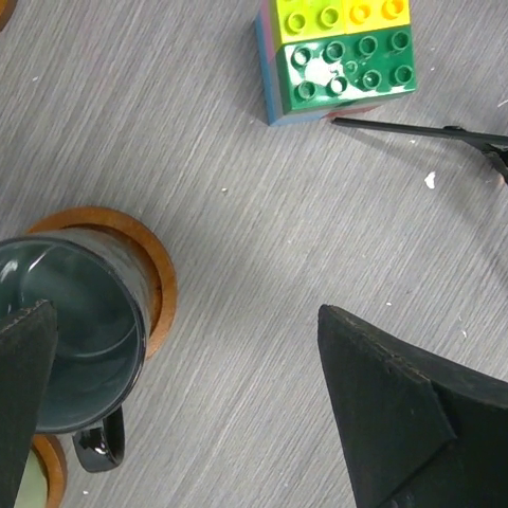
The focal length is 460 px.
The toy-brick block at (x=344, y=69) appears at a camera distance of 8.8 inches.
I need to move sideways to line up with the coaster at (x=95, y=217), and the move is 2.3 inches to the left.
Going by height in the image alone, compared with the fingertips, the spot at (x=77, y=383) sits lower.
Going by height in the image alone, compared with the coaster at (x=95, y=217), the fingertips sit lower.
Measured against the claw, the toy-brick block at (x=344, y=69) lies right.
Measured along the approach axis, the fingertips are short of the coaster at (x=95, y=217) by 4.6 inches.
